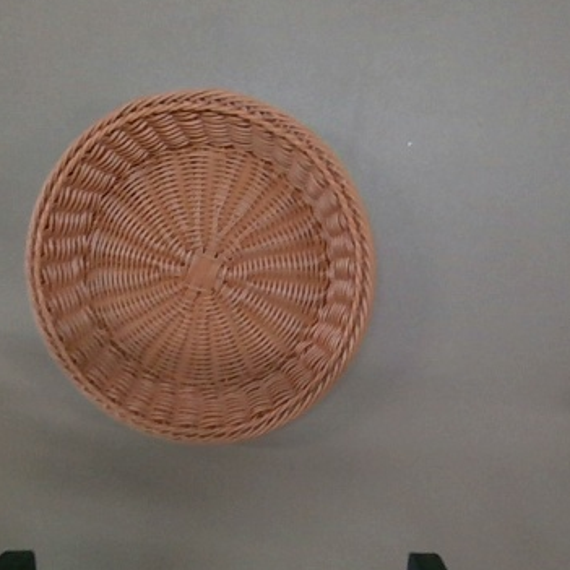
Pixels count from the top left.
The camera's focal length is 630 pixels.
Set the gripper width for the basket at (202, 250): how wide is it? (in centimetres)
29.1 centimetres or so.
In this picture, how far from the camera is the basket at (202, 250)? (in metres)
About 0.565 metres from the camera.
